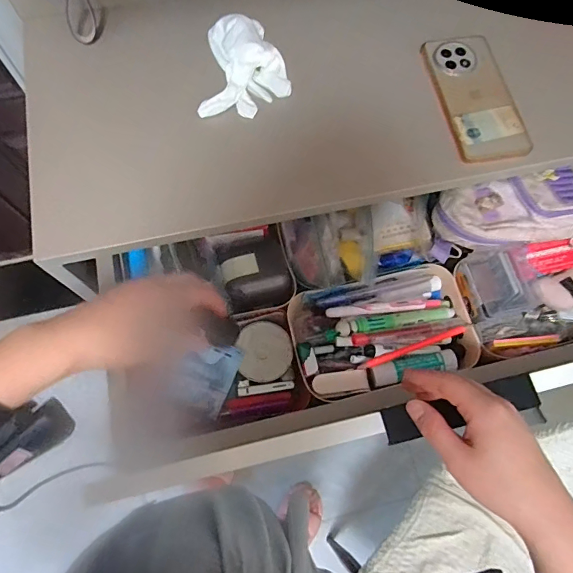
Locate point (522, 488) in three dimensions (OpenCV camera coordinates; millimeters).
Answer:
(160, 137, 291)

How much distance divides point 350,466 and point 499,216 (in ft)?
3.31

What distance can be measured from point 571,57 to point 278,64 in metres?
0.61

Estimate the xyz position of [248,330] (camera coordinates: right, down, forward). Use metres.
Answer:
(-0.044, 0.051, 0.502)

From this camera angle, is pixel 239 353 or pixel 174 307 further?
pixel 239 353

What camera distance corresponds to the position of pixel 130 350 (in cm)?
34.1

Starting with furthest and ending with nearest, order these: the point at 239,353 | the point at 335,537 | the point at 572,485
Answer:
the point at 335,537
the point at 572,485
the point at 239,353

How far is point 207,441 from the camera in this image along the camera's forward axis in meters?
0.44

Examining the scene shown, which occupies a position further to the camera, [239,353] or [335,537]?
[335,537]

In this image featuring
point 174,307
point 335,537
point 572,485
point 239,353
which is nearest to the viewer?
point 174,307

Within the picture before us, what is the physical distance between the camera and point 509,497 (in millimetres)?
292

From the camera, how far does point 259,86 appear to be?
18.30 inches

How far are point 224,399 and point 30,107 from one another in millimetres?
385

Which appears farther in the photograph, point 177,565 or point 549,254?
point 549,254

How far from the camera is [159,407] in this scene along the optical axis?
0.50m

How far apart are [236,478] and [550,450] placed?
0.82m

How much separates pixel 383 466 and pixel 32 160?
4.045 ft

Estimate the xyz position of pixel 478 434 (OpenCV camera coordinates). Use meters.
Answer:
(0.138, 0.107, 0.310)

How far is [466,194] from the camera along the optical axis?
49.7 centimetres

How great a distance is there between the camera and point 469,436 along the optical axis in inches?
12.33

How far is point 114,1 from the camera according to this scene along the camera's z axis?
1.622 ft

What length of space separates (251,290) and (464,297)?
0.27 metres

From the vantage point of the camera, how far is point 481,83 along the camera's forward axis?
0.48 metres
